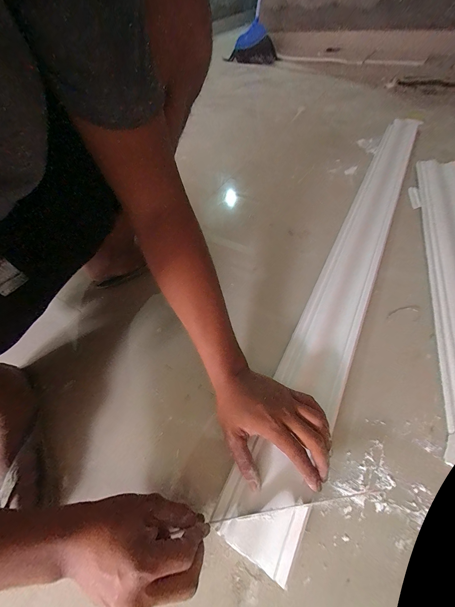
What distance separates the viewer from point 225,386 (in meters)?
0.316

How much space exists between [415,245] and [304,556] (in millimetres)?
608

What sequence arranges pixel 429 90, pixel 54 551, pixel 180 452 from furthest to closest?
1. pixel 429 90
2. pixel 180 452
3. pixel 54 551

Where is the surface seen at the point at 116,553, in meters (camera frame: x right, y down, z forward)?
(-0.096, 0.216, 0.211)

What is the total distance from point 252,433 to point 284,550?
0.113m

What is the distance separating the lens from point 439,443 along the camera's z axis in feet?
1.046

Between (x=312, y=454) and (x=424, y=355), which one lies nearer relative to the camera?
(x=312, y=454)

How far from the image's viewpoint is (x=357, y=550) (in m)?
0.265

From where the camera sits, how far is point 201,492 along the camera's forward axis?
30.4cm

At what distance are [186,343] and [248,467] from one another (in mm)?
209

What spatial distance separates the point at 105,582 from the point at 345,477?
26.8cm

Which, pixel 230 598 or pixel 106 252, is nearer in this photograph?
pixel 230 598

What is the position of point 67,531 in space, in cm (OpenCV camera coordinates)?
(-14.9, 21.2, 22.7)

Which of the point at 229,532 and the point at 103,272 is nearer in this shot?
the point at 229,532

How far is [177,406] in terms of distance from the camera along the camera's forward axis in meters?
0.371

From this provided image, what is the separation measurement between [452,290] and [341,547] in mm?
489

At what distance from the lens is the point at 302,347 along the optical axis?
0.409m

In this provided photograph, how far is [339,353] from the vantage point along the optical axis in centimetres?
39.1

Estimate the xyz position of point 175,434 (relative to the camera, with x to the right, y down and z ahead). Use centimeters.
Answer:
(-7.4, 18.6, 34.8)

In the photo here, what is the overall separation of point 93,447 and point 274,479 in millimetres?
251

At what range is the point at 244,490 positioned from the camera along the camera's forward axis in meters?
0.294

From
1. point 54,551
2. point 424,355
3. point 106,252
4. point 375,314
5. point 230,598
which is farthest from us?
point 106,252

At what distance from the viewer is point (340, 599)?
0.246 m
